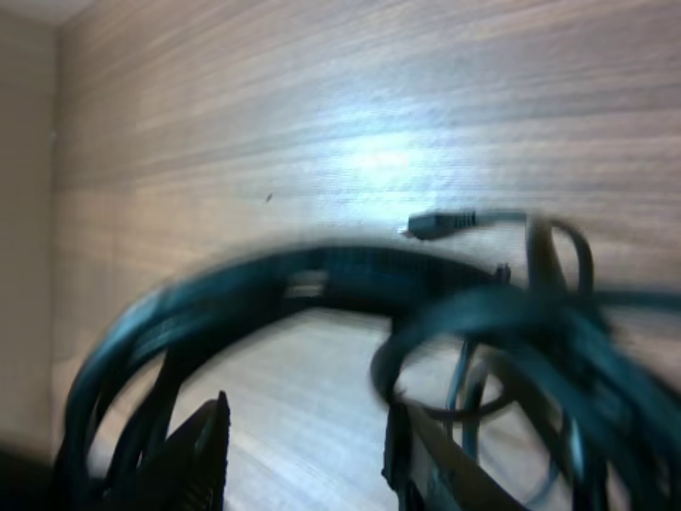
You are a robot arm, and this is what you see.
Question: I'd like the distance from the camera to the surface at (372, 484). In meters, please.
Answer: Depth: 0.351 meters.

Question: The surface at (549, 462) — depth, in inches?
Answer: The surface at (549, 462) sits about 10.7 inches away.

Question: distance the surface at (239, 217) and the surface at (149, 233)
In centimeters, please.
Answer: It comes to 18.2 centimeters.

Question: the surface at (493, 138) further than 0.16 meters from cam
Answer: yes

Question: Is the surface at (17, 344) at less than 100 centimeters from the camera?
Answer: yes

